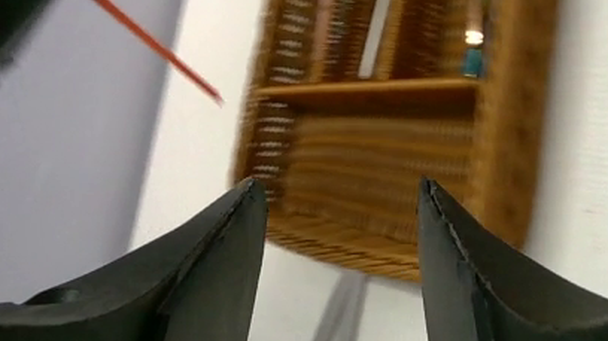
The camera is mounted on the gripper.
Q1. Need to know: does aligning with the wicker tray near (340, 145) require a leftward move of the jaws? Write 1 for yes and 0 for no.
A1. 1

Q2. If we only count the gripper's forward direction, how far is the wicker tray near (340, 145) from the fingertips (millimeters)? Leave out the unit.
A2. 237

